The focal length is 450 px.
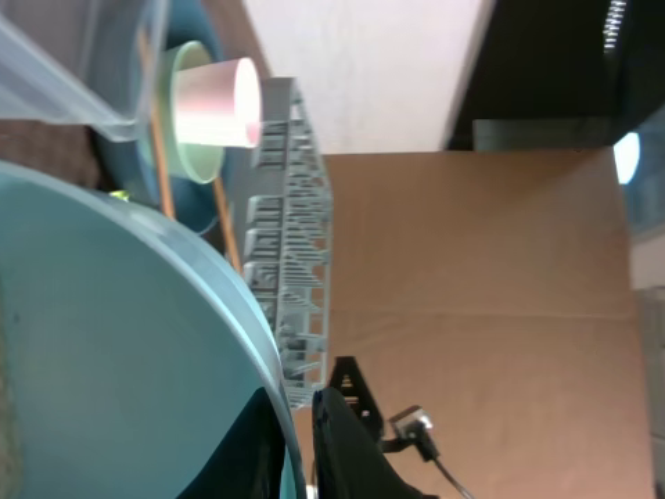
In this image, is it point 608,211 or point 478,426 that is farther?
point 608,211

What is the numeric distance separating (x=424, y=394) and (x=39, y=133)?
37.66 inches

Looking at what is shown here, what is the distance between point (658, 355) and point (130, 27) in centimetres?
302.7

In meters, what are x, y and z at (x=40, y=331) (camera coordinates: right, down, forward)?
(-0.078, 0.022, 0.114)

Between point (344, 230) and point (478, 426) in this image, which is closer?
point (478, 426)

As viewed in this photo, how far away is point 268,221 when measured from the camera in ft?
1.737

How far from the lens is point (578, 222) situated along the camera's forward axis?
1090mm

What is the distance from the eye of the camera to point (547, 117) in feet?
3.385

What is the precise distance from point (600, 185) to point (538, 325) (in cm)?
36.4

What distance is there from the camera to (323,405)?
0.272 feet

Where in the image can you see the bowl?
(83, 305)

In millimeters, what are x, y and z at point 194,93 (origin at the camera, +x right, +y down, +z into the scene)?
(-113, -127, 357)

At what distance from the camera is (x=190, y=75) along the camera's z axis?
366 millimetres

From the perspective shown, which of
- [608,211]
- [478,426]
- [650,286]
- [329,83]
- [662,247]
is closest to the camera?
[329,83]

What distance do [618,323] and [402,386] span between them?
49.0cm

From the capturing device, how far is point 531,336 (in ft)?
3.430

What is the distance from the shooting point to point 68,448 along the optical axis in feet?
0.396

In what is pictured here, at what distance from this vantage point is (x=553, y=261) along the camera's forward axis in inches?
42.41
